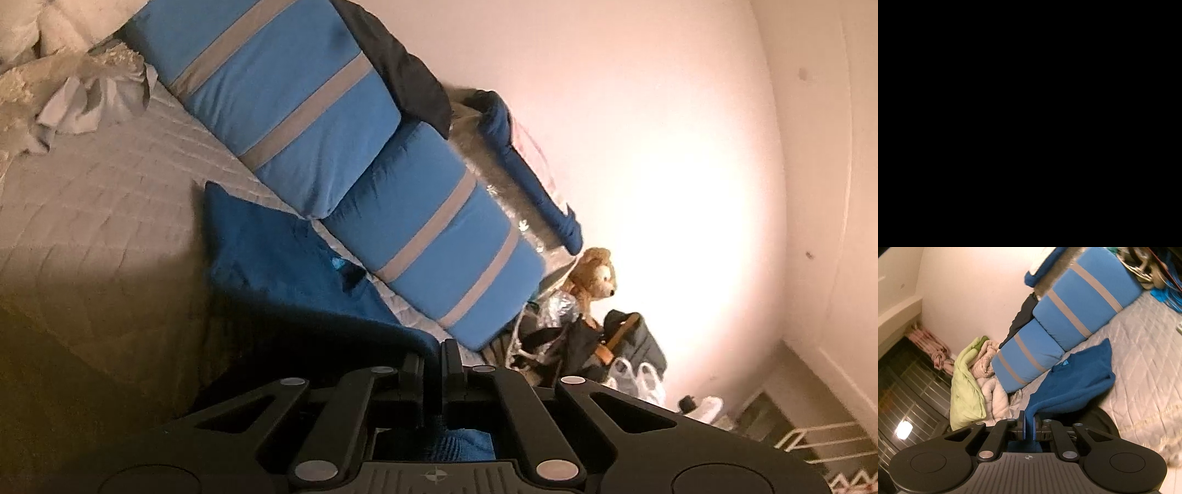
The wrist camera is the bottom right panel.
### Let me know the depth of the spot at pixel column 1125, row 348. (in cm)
37.9 cm.

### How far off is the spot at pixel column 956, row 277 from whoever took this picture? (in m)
1.006 m.

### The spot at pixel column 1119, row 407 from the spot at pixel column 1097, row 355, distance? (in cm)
23.8 cm.

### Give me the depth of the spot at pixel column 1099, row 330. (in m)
0.603 m.

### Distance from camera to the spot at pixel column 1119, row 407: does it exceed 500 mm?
No.

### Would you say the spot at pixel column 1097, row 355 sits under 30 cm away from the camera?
No.

